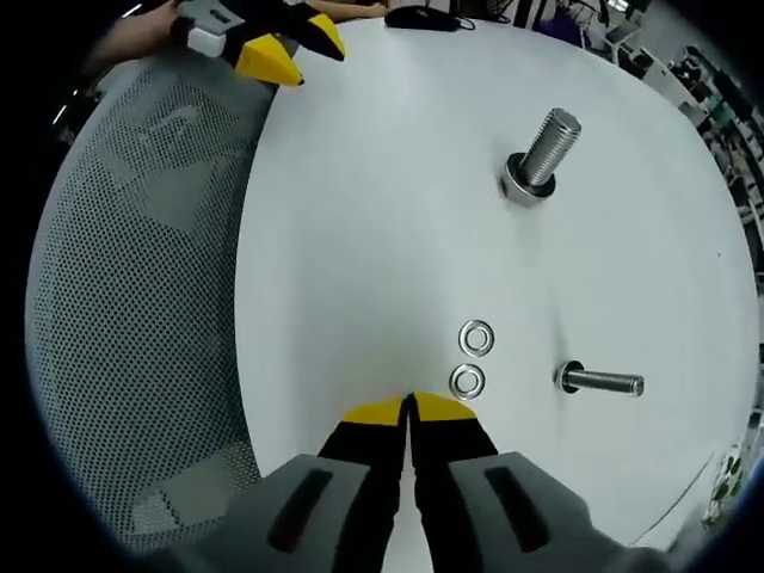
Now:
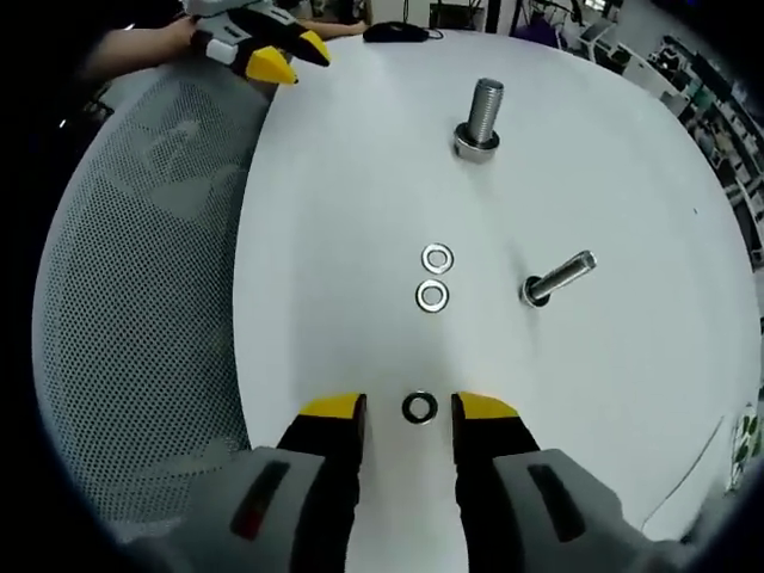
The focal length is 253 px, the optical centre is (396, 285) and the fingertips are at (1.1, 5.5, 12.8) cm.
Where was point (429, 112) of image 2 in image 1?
[467, 127]
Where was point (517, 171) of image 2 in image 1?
[566, 219]
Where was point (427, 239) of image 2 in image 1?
[467, 312]
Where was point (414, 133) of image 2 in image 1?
[452, 155]
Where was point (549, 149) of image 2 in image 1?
[597, 190]
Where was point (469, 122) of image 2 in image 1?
[527, 157]
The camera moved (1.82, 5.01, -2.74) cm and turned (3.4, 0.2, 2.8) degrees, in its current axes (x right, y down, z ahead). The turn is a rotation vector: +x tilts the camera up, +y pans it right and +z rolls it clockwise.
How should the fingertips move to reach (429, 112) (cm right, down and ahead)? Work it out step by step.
Match in image 1: (467, 127)
Lens distortion: too large to triangulate
Depth by eye ≈ 20.1 cm
Right of the camera ≈ 3.2 cm
Down from the camera ≈ -16.7 cm
From the fingertips = (right, down, depth) − fingertips = (3.2, -16.7, 20.1) − (1.1, 5.5, 12.8) = (2.1, -22.2, 7.3) cm
If I closed now, would that point be between the fingertips? no
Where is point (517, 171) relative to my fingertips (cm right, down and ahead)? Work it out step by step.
Match in image 1: (566, 219)
Lens distortion: too large to triangulate
Depth by eye ≈ 17.3 cm
Right of the camera ≈ 9.8 cm
Down from the camera ≈ -9.3 cm
From the fingertips = (right, down, depth) − fingertips = (9.8, -9.3, 17.3) − (1.1, 5.5, 12.8) = (8.7, -14.8, 4.5) cm
If I closed now, would that point be between the fingertips? no
